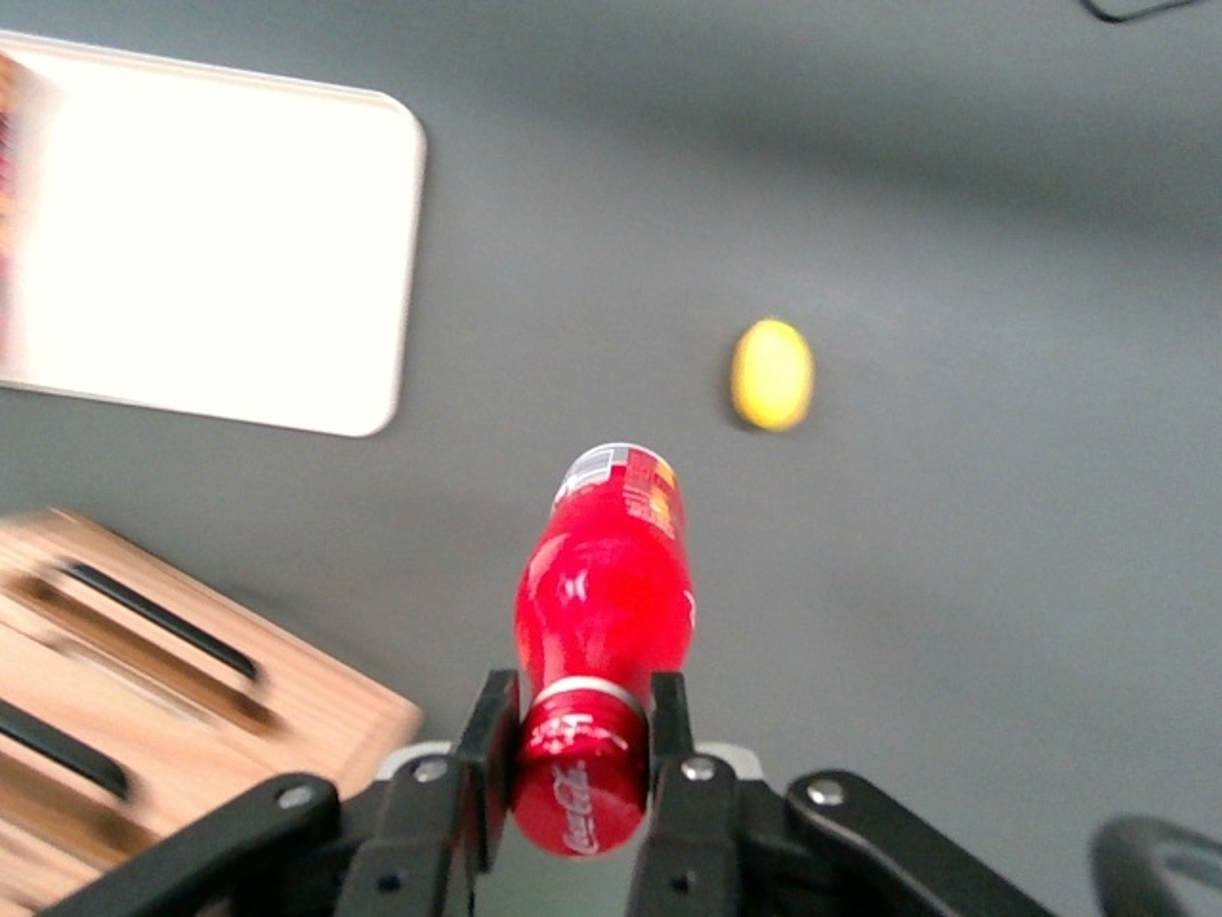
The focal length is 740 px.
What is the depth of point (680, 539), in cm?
21.5
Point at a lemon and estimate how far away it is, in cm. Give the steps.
Position in the image: (774, 373)
Edges: (768, 430), (777, 319)
Size in pixels = sqrt((777 - 768)^2 + (430 - 319)^2) = 111 px
True size: about 8.7 cm
Depth = focal length * true size / size in pixels = 740 * 8.7 / 111 = 58.0 cm
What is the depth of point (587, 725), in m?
0.135
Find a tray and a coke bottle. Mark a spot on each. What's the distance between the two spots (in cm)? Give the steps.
Tray: at (212, 251), depth: about 58.4 cm
Coke bottle: at (602, 602), depth: about 17.1 cm
Offset across the image: about 37.9 cm
Depth offset = 58.4 - 17.1 = 41.3 cm
Straight-line distance = sqrt(offset across the image^2 + depth offset^2) = sqrt(37.9^2 + 41.3^2) = 56.1 cm
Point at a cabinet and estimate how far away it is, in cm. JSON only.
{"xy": [174, 709], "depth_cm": 45.6}
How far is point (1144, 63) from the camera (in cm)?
59.0
